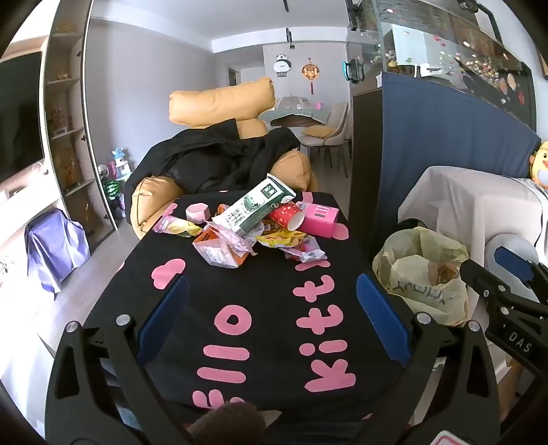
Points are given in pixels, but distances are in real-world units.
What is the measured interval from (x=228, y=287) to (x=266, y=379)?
0.18 meters

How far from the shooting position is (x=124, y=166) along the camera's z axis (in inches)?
74.26

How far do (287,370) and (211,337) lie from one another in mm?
118

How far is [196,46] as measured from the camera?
2.87 m

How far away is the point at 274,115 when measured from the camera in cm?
244.8

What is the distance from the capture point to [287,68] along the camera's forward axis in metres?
3.62

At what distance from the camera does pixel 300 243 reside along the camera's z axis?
0.40 m

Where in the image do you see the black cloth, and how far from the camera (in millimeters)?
[267, 342], 257 millimeters

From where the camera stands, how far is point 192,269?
0.39 meters

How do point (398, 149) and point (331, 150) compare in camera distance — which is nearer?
point (398, 149)

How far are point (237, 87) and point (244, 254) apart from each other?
44.12 inches

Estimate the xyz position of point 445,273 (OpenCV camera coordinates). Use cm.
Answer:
(33.5, 10.6, 29.4)

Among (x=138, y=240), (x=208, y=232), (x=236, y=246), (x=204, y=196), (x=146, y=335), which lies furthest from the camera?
(x=138, y=240)

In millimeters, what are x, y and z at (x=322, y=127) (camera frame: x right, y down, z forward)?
(593, -1083, 2275)

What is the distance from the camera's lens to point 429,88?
39.7 cm

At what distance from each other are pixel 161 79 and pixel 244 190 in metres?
2.94

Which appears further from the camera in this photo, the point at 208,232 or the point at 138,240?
the point at 138,240

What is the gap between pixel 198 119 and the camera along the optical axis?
108.1 centimetres
